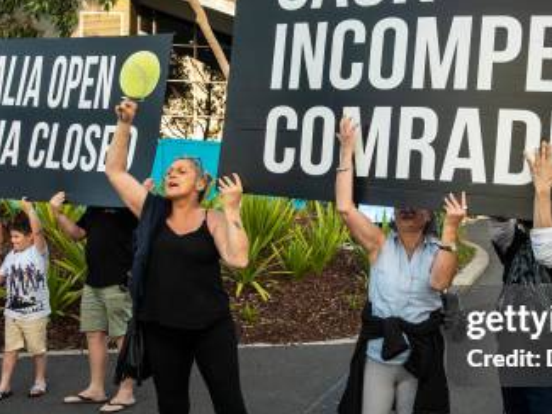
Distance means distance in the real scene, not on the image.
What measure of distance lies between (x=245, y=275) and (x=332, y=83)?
5.48 metres

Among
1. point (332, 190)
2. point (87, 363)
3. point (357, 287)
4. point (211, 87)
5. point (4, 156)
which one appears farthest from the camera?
point (211, 87)

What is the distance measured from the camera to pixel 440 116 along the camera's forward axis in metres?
2.86

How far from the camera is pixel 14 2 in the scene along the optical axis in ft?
46.1

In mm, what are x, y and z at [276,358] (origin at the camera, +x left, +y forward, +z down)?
(-6, 6759, 1403)

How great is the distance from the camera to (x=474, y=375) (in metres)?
2.80

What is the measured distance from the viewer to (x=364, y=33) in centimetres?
305

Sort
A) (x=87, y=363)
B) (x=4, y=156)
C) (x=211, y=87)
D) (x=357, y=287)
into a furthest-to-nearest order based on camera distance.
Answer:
(x=211, y=87)
(x=357, y=287)
(x=87, y=363)
(x=4, y=156)

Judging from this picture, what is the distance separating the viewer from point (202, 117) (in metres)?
27.7

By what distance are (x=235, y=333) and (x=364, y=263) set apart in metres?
6.40

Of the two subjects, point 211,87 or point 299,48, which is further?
point 211,87

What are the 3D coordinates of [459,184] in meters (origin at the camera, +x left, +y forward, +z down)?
(-0.72, 2.80, -0.09)

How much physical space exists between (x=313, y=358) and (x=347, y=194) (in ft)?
13.5

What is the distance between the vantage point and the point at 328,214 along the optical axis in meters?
10.1

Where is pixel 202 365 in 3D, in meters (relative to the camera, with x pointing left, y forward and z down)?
(0.33, 3.44, 0.74)

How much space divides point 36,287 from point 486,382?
3.87 metres

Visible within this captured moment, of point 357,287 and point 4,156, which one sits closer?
point 4,156

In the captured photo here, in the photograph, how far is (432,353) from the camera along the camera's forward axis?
3.04 metres

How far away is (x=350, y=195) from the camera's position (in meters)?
2.94

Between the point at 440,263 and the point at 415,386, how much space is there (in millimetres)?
564

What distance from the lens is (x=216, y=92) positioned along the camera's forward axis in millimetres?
29327

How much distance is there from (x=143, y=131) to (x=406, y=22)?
192cm

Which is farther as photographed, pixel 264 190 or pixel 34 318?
pixel 34 318
